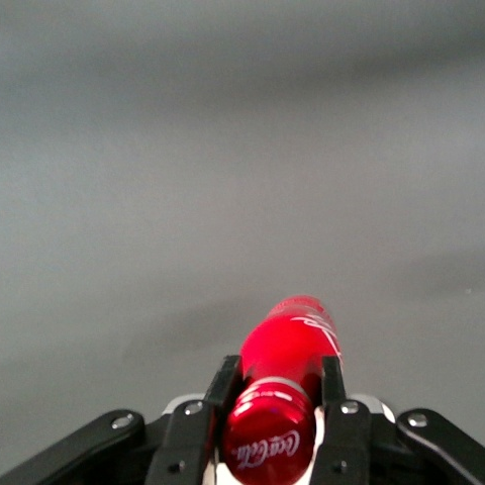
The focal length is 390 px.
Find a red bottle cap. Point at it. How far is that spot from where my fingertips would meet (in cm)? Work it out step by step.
Where the fingertips would meet: at (276, 376), depth ≈ 15.5 cm
Red bottle cap: at (270, 431), depth ≈ 11.3 cm
Ahead = object depth - fingertip depth = 11.3 - 15.5 = -4.2 cm
Right of the fingertips ≈ 0.1 cm
Down from the fingertips ≈ 0.2 cm
Total distance = sqrt(ahead^2 + right^2 + down^2) = sqrt((-4.2)^2 + 0.1^2 + 0.2^2) = 4.2 cm
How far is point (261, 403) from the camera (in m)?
0.11
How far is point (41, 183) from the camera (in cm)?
49.8
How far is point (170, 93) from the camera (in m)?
0.48
